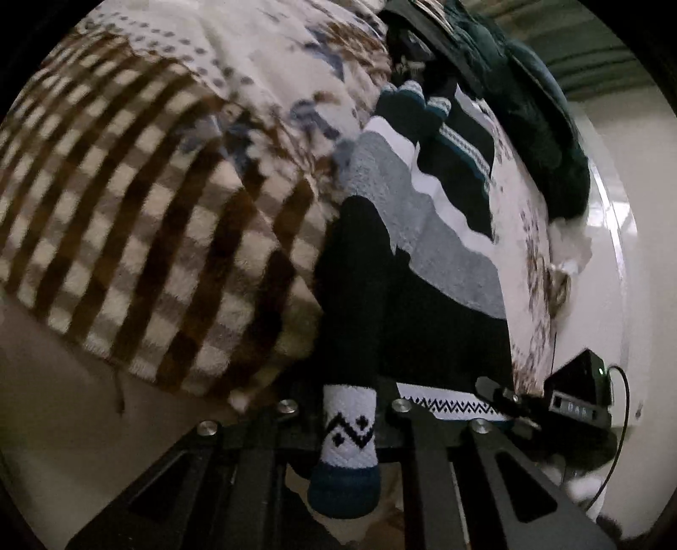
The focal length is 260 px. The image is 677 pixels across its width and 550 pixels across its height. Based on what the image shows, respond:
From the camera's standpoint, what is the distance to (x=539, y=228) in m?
0.581

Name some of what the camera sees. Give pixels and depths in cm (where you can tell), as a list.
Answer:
- brown-and-white checked blanket [140,220]: 9.9 cm
- floral bedspread [271,55]

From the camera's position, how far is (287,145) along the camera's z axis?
15.1 centimetres

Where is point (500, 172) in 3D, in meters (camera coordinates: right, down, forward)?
(0.331, -0.229, 0.421)

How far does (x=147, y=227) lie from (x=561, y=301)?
33.78 inches

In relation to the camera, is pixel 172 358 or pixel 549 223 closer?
pixel 172 358

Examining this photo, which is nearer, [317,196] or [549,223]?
[317,196]

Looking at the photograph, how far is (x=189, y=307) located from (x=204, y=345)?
0.020 m

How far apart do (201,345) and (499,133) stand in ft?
2.404

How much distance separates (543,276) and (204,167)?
775 mm

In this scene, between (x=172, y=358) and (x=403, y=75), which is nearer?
(x=172, y=358)

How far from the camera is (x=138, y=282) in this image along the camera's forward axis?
99mm

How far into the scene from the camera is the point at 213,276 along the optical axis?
0.117m

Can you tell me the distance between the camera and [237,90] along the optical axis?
0.131 metres

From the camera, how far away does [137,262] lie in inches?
3.88

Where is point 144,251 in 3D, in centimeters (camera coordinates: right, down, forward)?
(-9.6, -1.6, 10.1)

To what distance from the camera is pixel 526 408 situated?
5.16 inches

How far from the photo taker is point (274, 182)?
145 mm
